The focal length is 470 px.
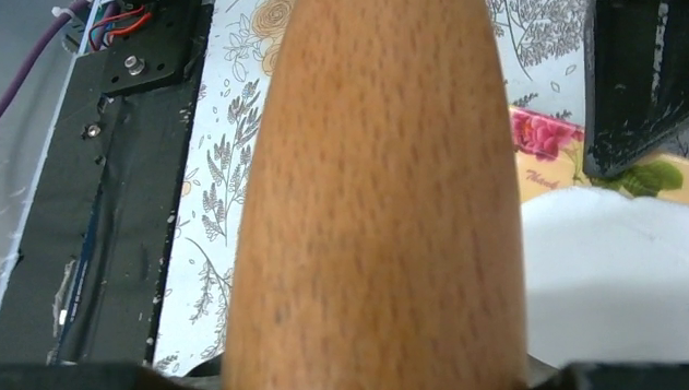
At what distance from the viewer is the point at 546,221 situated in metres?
0.192

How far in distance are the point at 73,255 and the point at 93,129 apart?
3.68 inches

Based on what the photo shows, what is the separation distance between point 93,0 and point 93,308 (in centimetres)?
28.9

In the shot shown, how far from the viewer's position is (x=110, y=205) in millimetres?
314

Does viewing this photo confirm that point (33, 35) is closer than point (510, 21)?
No

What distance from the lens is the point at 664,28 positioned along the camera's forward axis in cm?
15.3

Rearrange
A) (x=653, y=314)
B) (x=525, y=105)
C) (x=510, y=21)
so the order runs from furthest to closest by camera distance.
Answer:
1. (x=510, y=21)
2. (x=525, y=105)
3. (x=653, y=314)

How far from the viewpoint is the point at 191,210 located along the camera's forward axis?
0.289m

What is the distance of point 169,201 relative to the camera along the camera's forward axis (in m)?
0.298

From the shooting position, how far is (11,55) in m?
0.442

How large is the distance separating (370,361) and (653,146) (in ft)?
0.588

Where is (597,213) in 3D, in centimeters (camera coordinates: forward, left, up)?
(18.5, -10.3, -0.7)

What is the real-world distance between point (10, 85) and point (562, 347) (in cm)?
43.6

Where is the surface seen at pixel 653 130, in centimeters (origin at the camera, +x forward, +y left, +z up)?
(17.2, -11.8, 2.5)

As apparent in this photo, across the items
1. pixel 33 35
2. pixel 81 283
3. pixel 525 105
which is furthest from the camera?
pixel 33 35

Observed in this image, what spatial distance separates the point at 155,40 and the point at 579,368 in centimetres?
38.0

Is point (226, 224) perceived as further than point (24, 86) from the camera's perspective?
No

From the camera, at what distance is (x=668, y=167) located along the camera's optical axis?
0.603ft

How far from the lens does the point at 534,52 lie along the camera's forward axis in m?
0.247

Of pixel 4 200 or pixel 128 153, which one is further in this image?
pixel 4 200

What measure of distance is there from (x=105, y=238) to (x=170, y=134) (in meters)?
0.078

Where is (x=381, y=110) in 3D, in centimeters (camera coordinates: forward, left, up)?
(5.4, -0.4, 0.9)

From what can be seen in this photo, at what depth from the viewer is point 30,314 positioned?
0.296 m
